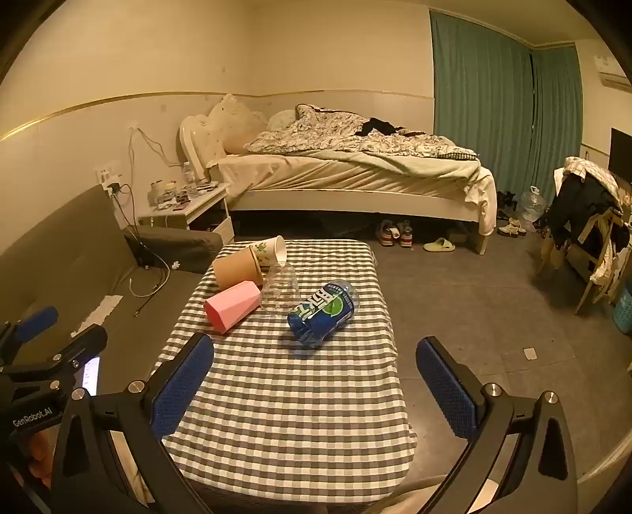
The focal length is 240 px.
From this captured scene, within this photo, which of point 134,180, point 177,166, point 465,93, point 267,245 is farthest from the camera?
point 465,93

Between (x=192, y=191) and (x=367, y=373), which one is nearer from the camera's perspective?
(x=367, y=373)

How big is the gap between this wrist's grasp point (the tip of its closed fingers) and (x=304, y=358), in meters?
0.251

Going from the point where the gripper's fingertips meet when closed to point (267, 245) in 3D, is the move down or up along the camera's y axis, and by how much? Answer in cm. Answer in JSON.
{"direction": "up", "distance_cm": 7.9}

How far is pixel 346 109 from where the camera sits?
7.699 feet

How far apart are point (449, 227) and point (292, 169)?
1.263 meters

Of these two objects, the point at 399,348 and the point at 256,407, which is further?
the point at 399,348

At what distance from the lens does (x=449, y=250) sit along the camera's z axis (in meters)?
1.514

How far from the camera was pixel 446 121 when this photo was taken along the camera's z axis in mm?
2219

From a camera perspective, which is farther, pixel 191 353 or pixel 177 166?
pixel 177 166

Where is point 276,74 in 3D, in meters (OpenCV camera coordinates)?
(-0.464, -2.221, 2.176)

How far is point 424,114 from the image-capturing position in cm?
222.2

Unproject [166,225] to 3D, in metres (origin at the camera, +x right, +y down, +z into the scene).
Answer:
(-0.766, -0.205, 1.072)

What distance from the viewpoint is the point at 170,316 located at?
0.703 meters

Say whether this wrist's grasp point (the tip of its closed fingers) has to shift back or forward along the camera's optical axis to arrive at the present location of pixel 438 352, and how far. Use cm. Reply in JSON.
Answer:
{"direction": "back", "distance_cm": 3.7}

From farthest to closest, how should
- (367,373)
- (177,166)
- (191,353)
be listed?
1. (177,166)
2. (367,373)
3. (191,353)

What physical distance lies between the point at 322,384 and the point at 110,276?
1037 mm

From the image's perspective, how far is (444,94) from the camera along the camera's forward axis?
6.643 feet

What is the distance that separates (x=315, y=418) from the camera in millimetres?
273

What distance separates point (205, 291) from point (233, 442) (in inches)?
13.06

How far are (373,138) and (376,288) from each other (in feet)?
4.692

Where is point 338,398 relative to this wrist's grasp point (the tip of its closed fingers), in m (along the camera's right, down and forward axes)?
(0.030, 0.145, 0.167)

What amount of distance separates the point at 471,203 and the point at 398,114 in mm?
1647

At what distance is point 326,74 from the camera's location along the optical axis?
83.78 inches

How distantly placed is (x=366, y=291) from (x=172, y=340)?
0.387 metres

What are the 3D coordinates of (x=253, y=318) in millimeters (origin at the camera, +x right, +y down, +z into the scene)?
(-114, 96, 426)

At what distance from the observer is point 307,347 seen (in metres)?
0.372
